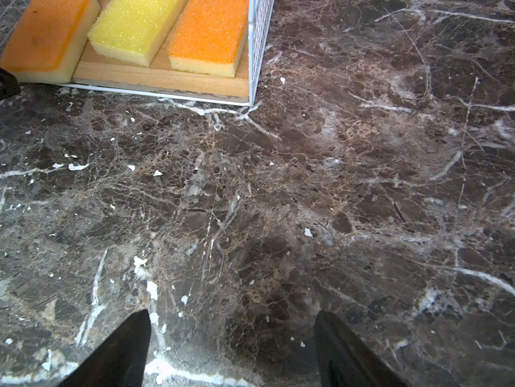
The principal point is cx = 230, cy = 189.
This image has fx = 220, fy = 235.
[request] Give me the position of the marble, taking the gripper's closed fingertip point as the reference, in centimeters along the camera axes (x right, y up, z backward).
[reply] (14.4, 9.1, -10.9)
